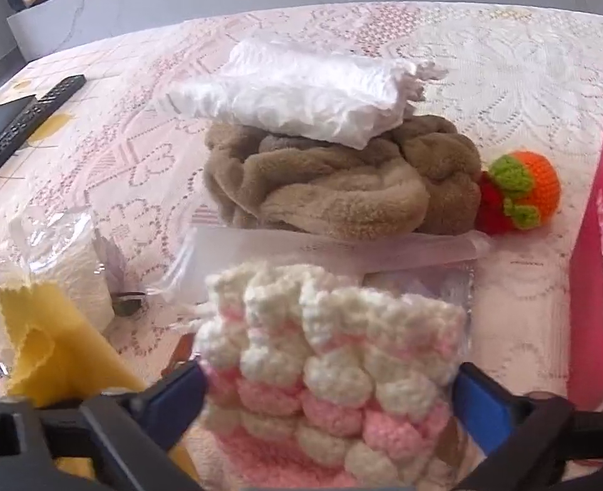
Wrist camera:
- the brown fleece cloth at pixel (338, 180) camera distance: 18.8 centimeters
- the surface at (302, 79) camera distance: 23.5 centimeters
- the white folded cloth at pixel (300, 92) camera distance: 20.7 centimeters
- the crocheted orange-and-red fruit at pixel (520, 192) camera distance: 21.3 centimeters
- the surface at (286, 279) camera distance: 13.1 centimeters
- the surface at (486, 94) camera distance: 33.2 centimeters
